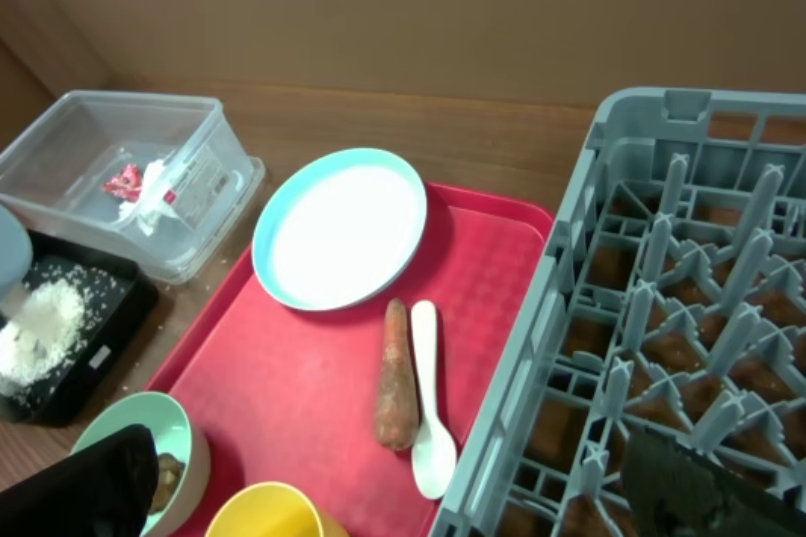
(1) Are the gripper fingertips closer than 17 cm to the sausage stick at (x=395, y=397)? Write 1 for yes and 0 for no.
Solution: 0
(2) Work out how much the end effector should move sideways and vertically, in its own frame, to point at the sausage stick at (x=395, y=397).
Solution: right: 0.2 cm; down: 16.1 cm
